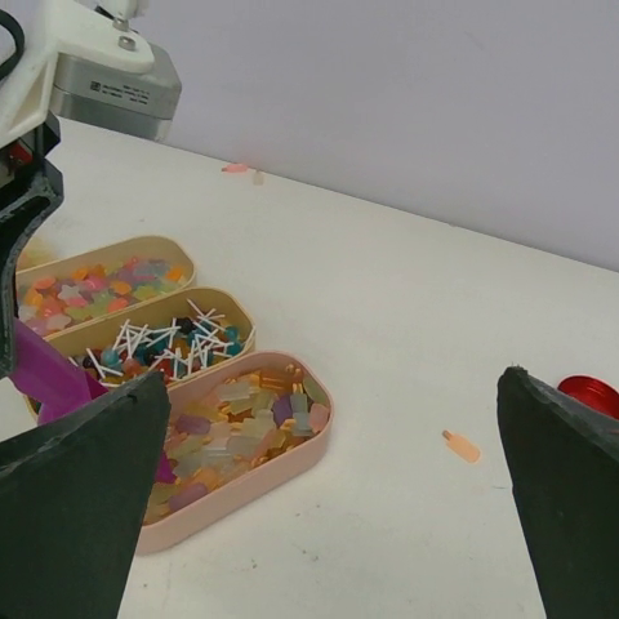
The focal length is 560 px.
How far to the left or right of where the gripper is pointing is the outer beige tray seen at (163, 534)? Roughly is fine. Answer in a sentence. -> It's 11 cm to the left.
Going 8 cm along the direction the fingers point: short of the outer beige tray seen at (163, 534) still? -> no
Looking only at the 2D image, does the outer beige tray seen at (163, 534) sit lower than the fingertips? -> Yes.
